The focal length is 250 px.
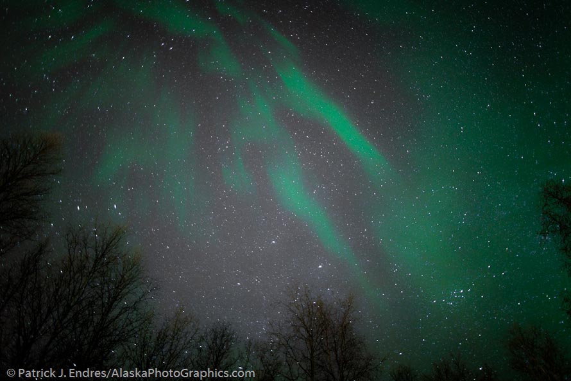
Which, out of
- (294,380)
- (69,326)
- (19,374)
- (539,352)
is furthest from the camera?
(539,352)

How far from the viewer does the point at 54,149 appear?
620cm

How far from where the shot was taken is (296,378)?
10.5 metres

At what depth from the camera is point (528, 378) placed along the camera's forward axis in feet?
56.9

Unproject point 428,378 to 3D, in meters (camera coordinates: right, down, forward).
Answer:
(14.33, 18.87, 25.12)

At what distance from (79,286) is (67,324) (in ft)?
3.08

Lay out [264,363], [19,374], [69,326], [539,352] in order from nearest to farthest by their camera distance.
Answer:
1. [19,374]
2. [69,326]
3. [264,363]
4. [539,352]

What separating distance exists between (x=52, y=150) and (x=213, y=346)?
13.2 m

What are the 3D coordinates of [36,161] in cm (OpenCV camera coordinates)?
(-600, -70, 604)

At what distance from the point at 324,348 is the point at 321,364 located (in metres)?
0.62

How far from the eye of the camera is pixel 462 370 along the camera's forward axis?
25281 millimetres

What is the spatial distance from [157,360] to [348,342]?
8.60 meters

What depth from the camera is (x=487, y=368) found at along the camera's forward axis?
25.8m

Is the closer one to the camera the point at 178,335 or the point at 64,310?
the point at 64,310

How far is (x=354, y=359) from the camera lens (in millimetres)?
10703

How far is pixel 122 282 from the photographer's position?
7.98 m

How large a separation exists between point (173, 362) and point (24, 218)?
30.0ft

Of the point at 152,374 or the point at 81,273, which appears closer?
the point at 81,273

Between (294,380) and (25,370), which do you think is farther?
(294,380)

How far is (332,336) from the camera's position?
37.3 feet

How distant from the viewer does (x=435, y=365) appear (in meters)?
26.8

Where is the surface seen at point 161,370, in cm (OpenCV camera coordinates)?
(-549, 799, 1113)

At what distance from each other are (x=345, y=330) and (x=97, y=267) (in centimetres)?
1008
